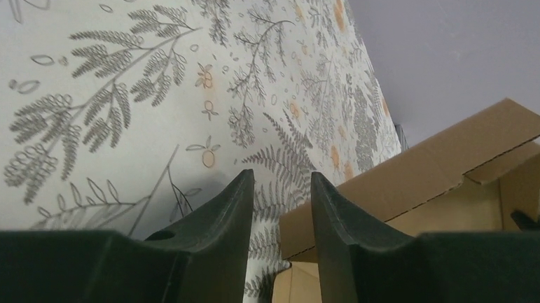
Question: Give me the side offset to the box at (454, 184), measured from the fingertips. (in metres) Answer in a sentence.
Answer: Lining my fingers up with the box at (454, 184) takes a sideways move of 0.079 m right.

